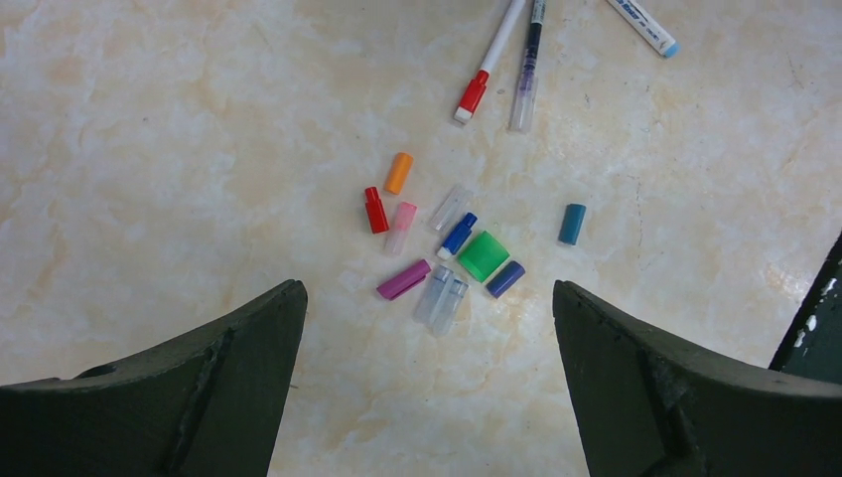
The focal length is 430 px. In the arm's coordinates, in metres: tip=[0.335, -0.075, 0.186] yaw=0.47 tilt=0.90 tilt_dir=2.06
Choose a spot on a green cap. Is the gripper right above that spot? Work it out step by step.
Green cap: at (484, 255)
Spot straight below the gripper: (434, 272)
Gap right in the image ≈ 0.035 m
Gap up in the image ≈ 0.012 m
Image right, in the arm's axes = (cos(yaw), sin(yaw)) = (cos(0.47), sin(0.47)) = (0.892, 0.453)
Image up, in the arm's axes = (-sin(yaw), cos(yaw)) = (-0.453, 0.892)
Move = gap right * image right + gap up * image up = 0.035 * (0.892, 0.453) + 0.012 * (-0.453, 0.892) = (0.026, 0.027) m
New position = tip + move = (0.335, -0.075) + (0.026, 0.027) = (0.361, -0.048) m
Distance to move = sqrt(0.026^2 + 0.027^2) = 0.037 m
Lined up (within 0.02 m)? 0.037 >= 0.02, so no
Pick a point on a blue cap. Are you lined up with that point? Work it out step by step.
Blue cap: at (512, 270)
Spot straight below the gripper: (434, 272)
Gap right in the image ≈ 0.058 m
Gap up in the image ≈ 0.001 m
Image right, in the arm's axes = (cos(yaw), sin(yaw)) = (cos(0.47), sin(0.47)) = (0.892, 0.453)
Image up, in the arm's axes = (-sin(yaw), cos(yaw)) = (-0.453, 0.892)
Move = gap right * image right + gap up * image up = 0.058 * (0.892, 0.453) + 0.001 * (-0.453, 0.892) = (0.051, 0.027) m
New position = tip + move = (0.335, -0.075) + (0.051, 0.027) = (0.386, -0.048) m
Distance to move = sqrt(0.051^2 + 0.027^2) = 0.058 m
Lined up (within 0.02 m)? 0.058 >= 0.02, so no
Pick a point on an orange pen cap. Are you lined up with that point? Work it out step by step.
Orange pen cap: at (401, 164)
Spot straight below the gripper: (434, 272)
Gap right in the image ≈ -0.025 m
Gap up in the image ≈ 0.080 m
Image right, in the arm's axes = (cos(yaw), sin(yaw)) = (cos(0.47), sin(0.47)) = (0.892, 0.453)
Image up, in the arm's axes = (-sin(yaw), cos(yaw)) = (-0.453, 0.892)
Move = gap right * image right + gap up * image up = -0.025 * (0.892, 0.453) + 0.080 * (-0.453, 0.892) = (-0.059, 0.060) m
New position = tip + move = (0.335, -0.075) + (-0.059, 0.060) = (0.276, -0.015) m
Distance to move = sqrt((-0.059)^2 + 0.060^2) = 0.084 m
Lined up (within 0.02 m)? 0.084 >= 0.02, so no
